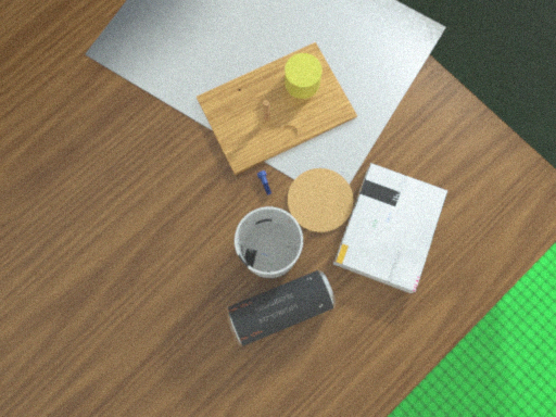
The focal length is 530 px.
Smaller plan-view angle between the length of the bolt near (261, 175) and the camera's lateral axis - 69°
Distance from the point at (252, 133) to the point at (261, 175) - 2.5 in
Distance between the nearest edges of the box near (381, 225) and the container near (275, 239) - 1.9 in
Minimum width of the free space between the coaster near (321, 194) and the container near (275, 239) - 0.6 in
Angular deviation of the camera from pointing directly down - 13°
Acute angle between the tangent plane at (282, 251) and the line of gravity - 90°
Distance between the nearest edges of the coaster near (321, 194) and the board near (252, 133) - 1.6 in
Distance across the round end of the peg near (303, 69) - 2.0 in
